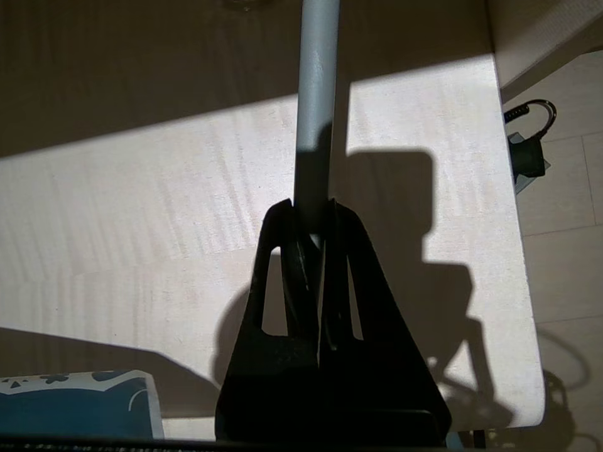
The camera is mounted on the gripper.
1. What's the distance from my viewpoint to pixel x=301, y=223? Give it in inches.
4.6 in
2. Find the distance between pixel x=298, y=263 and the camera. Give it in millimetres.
111 mm
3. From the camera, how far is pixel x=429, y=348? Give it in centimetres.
21.2 cm
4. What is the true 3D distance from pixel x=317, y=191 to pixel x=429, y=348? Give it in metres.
0.135 m
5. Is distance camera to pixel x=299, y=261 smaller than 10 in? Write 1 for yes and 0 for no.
1
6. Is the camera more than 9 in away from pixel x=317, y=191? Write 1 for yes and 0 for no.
0
